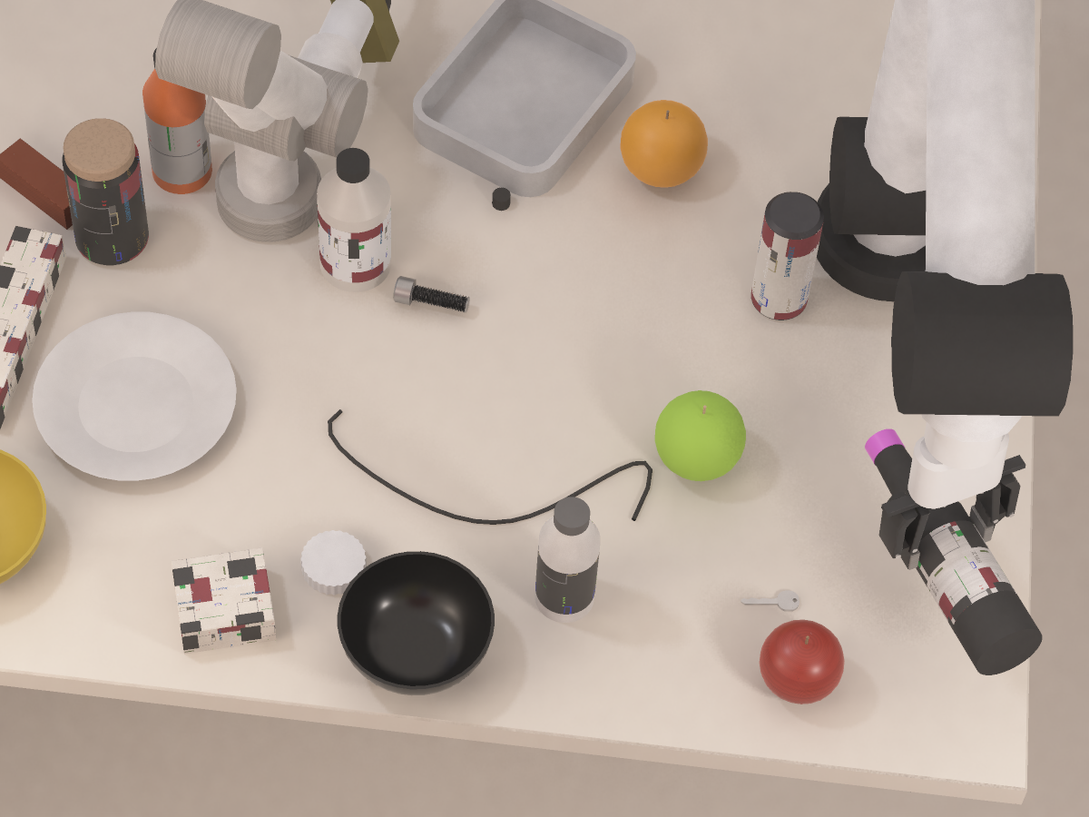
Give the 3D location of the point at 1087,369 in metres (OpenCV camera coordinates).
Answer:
(0.683, -0.049, 3.607)

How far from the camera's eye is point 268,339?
2.63 metres

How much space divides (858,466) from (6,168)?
841mm

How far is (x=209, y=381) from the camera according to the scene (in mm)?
2586

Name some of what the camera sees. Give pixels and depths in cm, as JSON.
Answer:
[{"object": "box", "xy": [223, 600], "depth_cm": 243.4}]

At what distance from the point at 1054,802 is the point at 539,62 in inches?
42.76

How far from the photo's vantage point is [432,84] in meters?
2.75

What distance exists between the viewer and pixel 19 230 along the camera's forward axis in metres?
2.64

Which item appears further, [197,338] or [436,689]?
[197,338]

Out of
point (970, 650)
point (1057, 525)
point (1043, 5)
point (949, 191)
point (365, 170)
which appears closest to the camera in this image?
point (949, 191)

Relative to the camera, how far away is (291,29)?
283.1cm

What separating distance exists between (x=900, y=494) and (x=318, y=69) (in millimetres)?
683

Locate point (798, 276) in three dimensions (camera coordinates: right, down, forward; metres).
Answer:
(0.230, -0.120, 2.601)

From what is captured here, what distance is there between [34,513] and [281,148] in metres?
0.39

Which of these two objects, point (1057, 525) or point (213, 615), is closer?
point (213, 615)

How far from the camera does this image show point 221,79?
2393 mm

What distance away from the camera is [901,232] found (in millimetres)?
2618

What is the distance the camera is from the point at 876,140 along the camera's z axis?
100.28 inches
